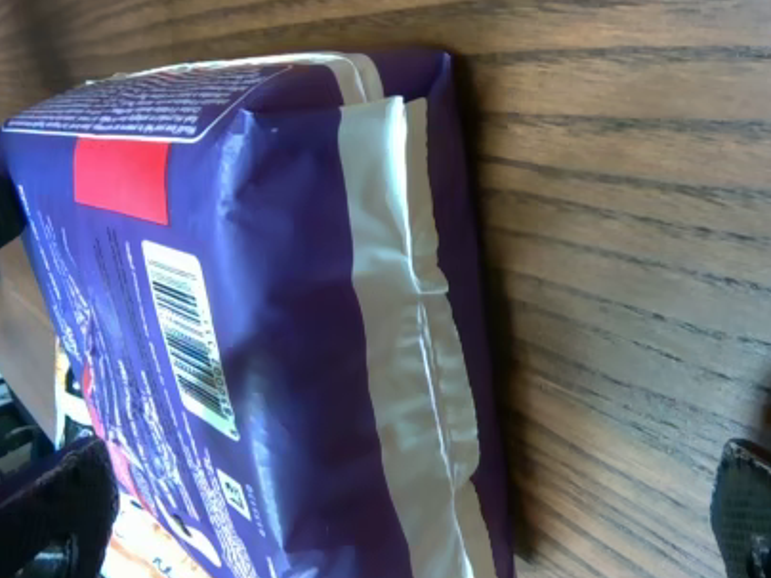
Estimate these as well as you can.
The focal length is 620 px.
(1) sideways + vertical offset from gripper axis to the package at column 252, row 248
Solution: 2.2 cm to the left and 3.4 cm up.
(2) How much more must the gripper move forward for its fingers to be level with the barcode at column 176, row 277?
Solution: 1.6 cm.
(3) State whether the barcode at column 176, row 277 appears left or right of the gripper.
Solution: Left.
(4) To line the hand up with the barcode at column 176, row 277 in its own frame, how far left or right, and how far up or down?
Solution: 3.8 cm to the left and 2.5 cm up.
